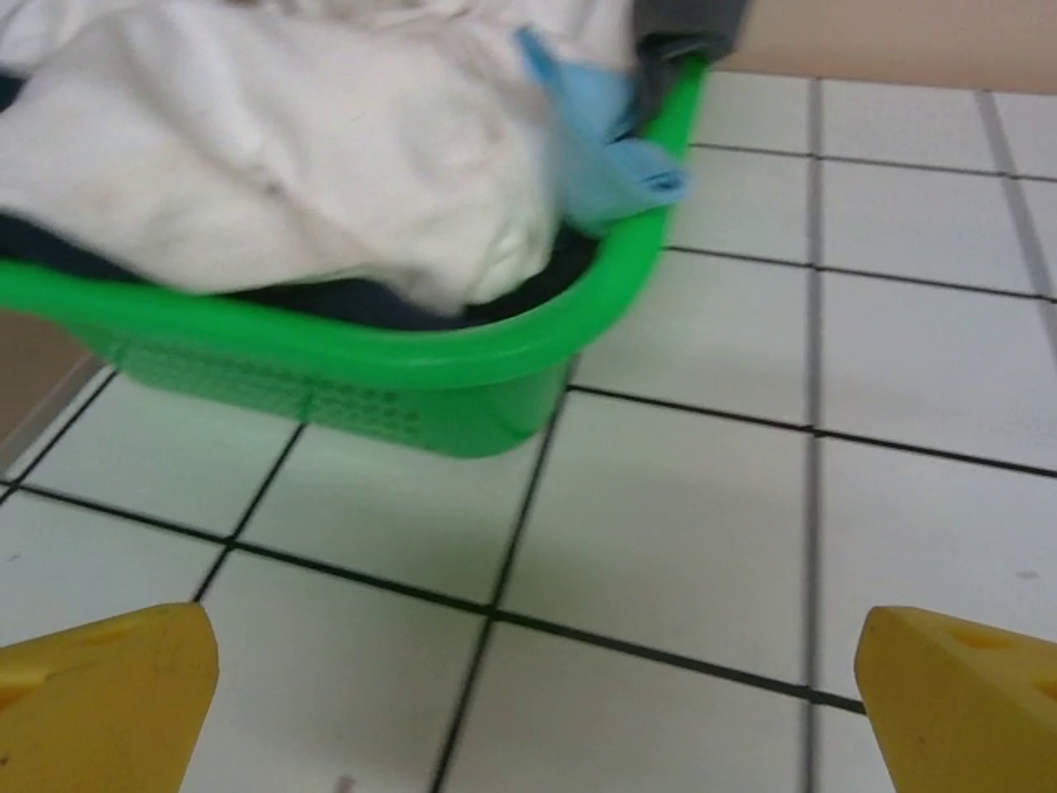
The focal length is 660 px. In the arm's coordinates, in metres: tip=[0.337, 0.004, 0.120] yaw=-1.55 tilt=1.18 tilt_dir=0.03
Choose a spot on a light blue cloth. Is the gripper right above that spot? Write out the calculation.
Light blue cloth: pixel (603, 157)
Where the gripper would land: below the picture
Error right in the picture: about 0.018 m
Error up in the picture: about 0.115 m
Picture right, in the arm's axes = (cos(yaw), sin(yaw)) = (cos(-1.55), sin(-1.55)) = (0.021, -1.000)
Picture up, in the arm's axes = (-sin(yaw), cos(yaw)) = (1.000, 0.021)
Move = error right * picture right + error up * picture up = 0.018 * (0.021, -1.000) + 0.115 * (1.000, 0.021) = (0.115, -0.016) m
New position = tip + move = (0.337, 0.004) + (0.115, -0.016) = (0.452, -0.012) m
Distance to move = sqrt(0.115^2 + (-0.016)^2) = 0.116 m
Lined up (within 0.02 m)? 0.116 >= 0.02, so no
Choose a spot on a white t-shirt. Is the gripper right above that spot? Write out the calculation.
White t-shirt: pixel (299, 149)
Where the gripper would land: below the picture
Error right in the picture: about -0.064 m
Error up in the picture: about 0.136 m
Picture right, in the arm's axes = (cos(yaw), sin(yaw)) = (cos(-1.55), sin(-1.55)) = (0.021, -1.000)
Picture up, in the arm's axes = (-sin(yaw), cos(yaw)) = (1.000, 0.021)
Move = error right * picture right + error up * picture up = -0.064 * (0.021, -1.000) + 0.136 * (1.000, 0.021) = (0.135, 0.067) m
New position = tip + move = (0.337, 0.004) + (0.135, 0.067) = (0.472, 0.071) m
Distance to move = sqrt(0.135^2 + 0.067^2) = 0.151 m
Lined up (within 0.02 m)? 0.151 >= 0.02, so no
